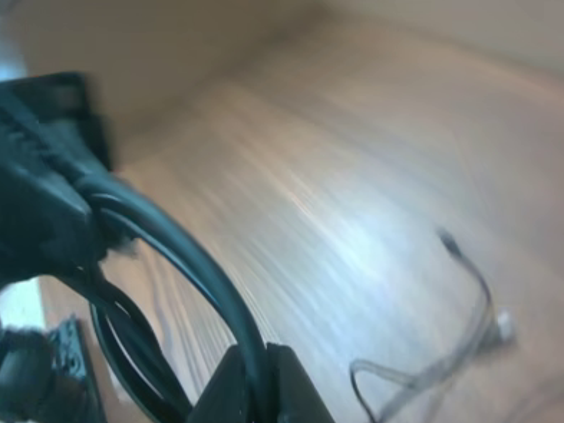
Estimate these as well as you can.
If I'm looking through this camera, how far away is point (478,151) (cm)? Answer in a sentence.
The estimated depth of point (478,151) from the camera is 63.0 cm.
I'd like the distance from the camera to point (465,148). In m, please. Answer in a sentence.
The range from the camera to point (465,148) is 0.641 m.
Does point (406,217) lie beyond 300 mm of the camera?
yes
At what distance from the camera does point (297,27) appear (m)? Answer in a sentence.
The camera is separated from point (297,27) by 1.026 m.
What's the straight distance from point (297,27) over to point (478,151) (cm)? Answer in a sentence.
A straight line from point (297,27) to point (478,151) would be 56.3 cm long.
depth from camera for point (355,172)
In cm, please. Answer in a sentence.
Along the camera's viewing axis, point (355,172) is 68.5 cm out.
